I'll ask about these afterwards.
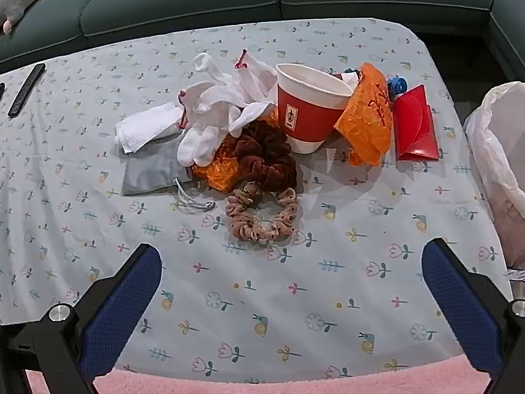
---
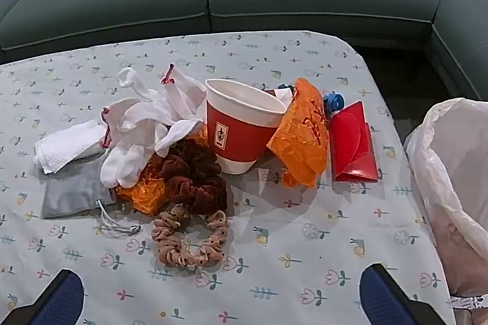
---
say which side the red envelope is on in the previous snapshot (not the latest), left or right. Right
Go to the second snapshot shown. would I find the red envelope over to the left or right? Right
